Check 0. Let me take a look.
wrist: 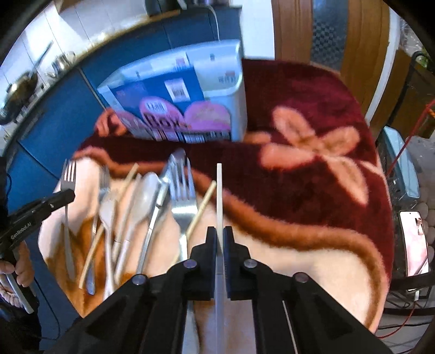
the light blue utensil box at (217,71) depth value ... 6.5 inches
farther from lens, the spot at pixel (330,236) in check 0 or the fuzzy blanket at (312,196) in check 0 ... the fuzzy blanket at (312,196) in check 0
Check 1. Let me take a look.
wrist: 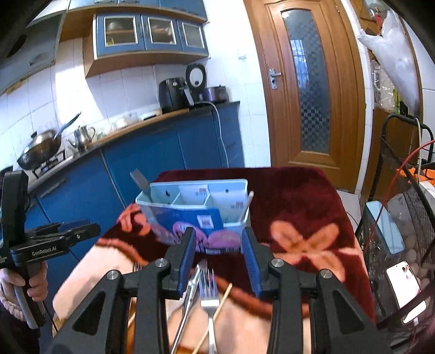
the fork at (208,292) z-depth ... 8.1 inches
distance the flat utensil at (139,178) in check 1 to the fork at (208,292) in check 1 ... 9.2 inches
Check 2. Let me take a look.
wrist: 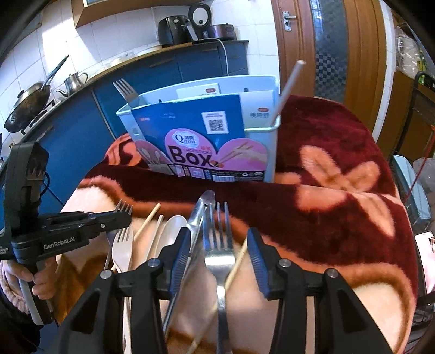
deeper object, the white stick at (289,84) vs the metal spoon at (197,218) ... the metal spoon
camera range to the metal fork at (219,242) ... 5.6 inches
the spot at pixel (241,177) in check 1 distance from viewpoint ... 19.3 inches
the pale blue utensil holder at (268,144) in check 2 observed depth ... 6.0 inches
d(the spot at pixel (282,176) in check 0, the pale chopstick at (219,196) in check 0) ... 2.8 inches
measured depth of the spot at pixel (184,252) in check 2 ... 4.0 inches
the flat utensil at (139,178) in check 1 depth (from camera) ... 11.6 inches
